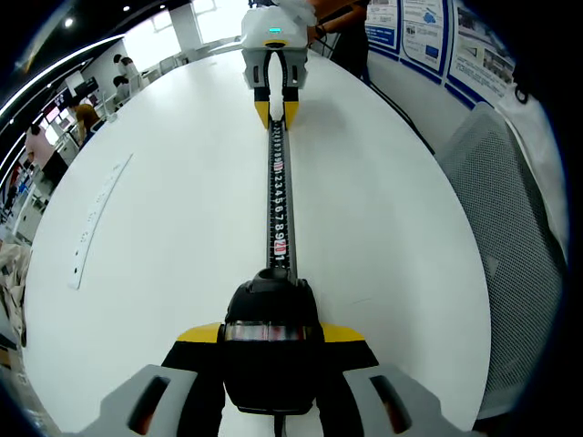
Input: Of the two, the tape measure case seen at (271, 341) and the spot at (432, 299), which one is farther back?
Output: the spot at (432, 299)
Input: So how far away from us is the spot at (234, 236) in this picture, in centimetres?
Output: around 18.7 cm
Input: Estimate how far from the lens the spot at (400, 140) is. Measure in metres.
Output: around 0.252 m
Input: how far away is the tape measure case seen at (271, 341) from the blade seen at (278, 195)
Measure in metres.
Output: around 0.152 m
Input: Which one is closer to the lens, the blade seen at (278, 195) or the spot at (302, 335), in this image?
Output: the spot at (302, 335)
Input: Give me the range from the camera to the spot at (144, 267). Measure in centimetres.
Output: around 17.7 cm
